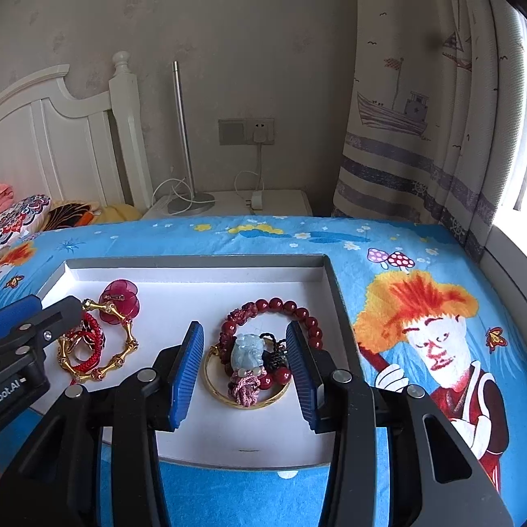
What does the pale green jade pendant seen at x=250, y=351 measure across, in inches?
0.8

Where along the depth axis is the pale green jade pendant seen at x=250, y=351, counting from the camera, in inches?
6.0

